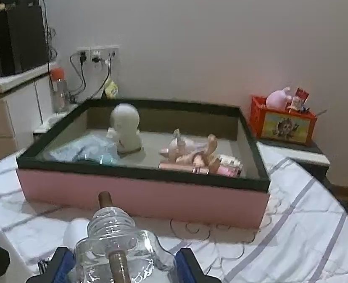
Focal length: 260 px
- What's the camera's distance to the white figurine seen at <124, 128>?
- about 0.368 metres
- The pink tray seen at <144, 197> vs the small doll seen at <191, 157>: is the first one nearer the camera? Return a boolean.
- true
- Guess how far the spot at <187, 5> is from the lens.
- about 1.224 metres
